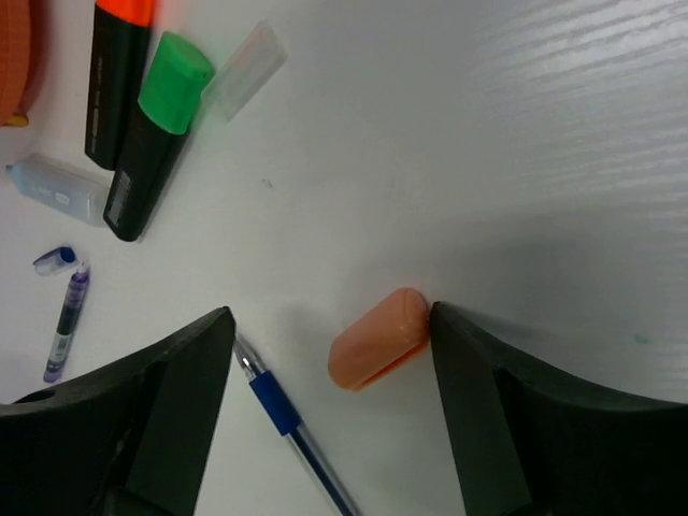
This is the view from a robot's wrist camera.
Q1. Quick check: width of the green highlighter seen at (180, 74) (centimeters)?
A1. 2.5

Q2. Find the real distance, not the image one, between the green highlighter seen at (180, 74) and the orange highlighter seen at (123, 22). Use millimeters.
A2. 41

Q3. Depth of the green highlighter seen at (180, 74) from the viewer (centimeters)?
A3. 17.3

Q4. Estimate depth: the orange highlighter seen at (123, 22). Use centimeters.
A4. 18.3

